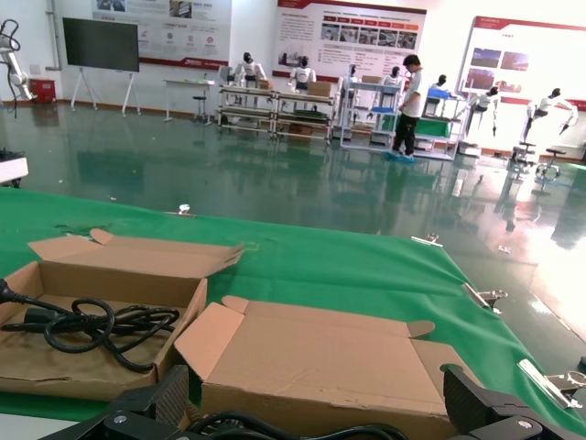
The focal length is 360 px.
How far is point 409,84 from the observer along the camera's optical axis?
16.432 feet

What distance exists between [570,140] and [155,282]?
7.280 metres

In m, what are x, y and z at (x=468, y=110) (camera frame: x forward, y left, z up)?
(5.623, -2.737, 1.767)

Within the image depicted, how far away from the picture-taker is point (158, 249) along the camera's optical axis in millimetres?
659

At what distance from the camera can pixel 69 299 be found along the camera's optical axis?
49.6cm

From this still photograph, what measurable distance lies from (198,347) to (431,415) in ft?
0.742

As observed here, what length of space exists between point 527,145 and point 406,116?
222.1 centimetres

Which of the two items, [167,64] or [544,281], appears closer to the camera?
[544,281]

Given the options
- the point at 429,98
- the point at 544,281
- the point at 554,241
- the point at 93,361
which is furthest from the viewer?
the point at 429,98

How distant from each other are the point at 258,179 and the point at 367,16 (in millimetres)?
3595

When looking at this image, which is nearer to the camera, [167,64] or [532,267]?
[532,267]

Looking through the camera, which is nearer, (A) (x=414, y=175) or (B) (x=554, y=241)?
(B) (x=554, y=241)

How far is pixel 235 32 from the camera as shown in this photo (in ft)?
18.538

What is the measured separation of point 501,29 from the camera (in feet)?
17.870

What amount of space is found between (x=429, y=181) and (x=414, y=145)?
107.5 cm

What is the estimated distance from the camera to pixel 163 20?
558.9 centimetres

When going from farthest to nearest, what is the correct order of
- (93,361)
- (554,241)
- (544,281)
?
(554,241), (544,281), (93,361)

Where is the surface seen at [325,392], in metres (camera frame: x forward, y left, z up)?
(0.331, -0.028, -0.158)

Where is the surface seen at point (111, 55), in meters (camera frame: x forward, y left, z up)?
(5.801, 3.001, 2.727)

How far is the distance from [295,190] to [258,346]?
3275 mm

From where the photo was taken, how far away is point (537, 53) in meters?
5.448

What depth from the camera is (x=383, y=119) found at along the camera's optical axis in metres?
5.646

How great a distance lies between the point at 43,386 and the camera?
1.047ft
